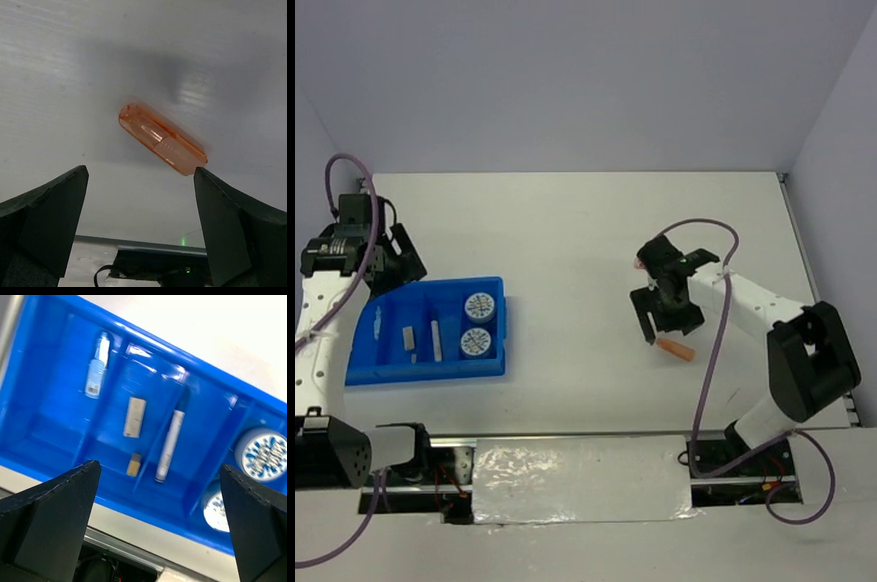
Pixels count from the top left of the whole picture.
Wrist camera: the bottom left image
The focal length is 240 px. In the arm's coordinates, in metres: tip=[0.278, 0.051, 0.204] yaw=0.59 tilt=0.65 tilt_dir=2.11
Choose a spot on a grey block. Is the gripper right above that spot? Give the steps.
Grey block: at (135, 416)
Spot straight below the gripper: (158, 421)
Gap right in the image ≈ -0.032 m
Gap up in the image ≈ 0.007 m
Image right, in the arm's axes = (cos(yaw), sin(yaw)) = (cos(0.59), sin(0.59)) = (0.831, 0.556)
Image up, in the arm's axes = (-sin(yaw), cos(yaw)) = (-0.556, 0.831)
Move = gap right · image right + gap up · image up = -0.032 · (0.831, 0.556) + 0.007 · (-0.556, 0.831) = (-0.030, -0.012) m
Target = tip + move = (0.278, 0.051) + (-0.030, -0.012) = (0.248, 0.039) m
Distance to move = √((-0.030)² + (-0.012)²) = 0.032 m
Lined up (within 0.02 m)? 0.032 ≥ 0.02, so no
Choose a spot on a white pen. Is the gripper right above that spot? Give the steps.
White pen: at (169, 445)
Spot straight below the gripper: (158, 421)
Gap right in the image ≈ 0.014 m
Gap up in the image ≈ -0.031 m
Image right, in the arm's axes = (cos(yaw), sin(yaw)) = (cos(0.59), sin(0.59)) = (0.831, 0.556)
Image up, in the arm's axes = (-sin(yaw), cos(yaw)) = (-0.556, 0.831)
Move = gap right · image right + gap up · image up = 0.014 · (0.831, 0.556) + (-0.031) · (-0.556, 0.831) = (0.029, -0.018) m
Target = tip + move = (0.278, 0.051) + (0.029, -0.018) = (0.307, 0.033) m
Distance to move = √(0.029² + (-0.018)²) = 0.034 m
Lined up (within 0.02 m)? 0.034 ≥ 0.02, so no
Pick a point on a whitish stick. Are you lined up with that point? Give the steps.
Whitish stick: at (97, 367)
Spot straight below the gripper: (158, 421)
Gap right in the image ≈ -0.078 m
Gap up in the image ≈ 0.072 m
Image right, in the arm's axes = (cos(yaw), sin(yaw)) = (cos(0.59), sin(0.59)) = (0.831, 0.556)
Image up, in the arm's axes = (-sin(yaw), cos(yaw)) = (-0.556, 0.831)
Move = gap right · image right + gap up · image up = -0.078 · (0.831, 0.556) + 0.072 · (-0.556, 0.831) = (-0.105, 0.016) m
Target = tip + move = (0.278, 0.051) + (-0.105, 0.016) = (0.173, 0.067) m
Distance to move = √((-0.105)² + 0.016²) = 0.106 m
Lined up (within 0.02 m)? 0.106 ≥ 0.02, so no
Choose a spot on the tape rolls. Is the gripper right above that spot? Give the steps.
Tape rolls: at (263, 452)
Spot straight below the gripper: (158, 421)
Gap right in the image ≈ 0.123 m
Gap up in the image ≈ -0.026 m
Image right, in the arm's axes = (cos(yaw), sin(yaw)) = (cos(0.59), sin(0.59)) = (0.831, 0.556)
Image up, in the arm's axes = (-sin(yaw), cos(yaw)) = (-0.556, 0.831)
Move = gap right · image right + gap up · image up = 0.123 · (0.831, 0.556) + (-0.026) · (-0.556, 0.831) = (0.117, 0.047) m
Target = tip + move = (0.278, 0.051) + (0.117, 0.047) = (0.395, 0.098) m
Distance to move = √(0.117² + 0.047²) = 0.126 m
Lined up (within 0.02 m)? 0.126 ≥ 0.02, so no
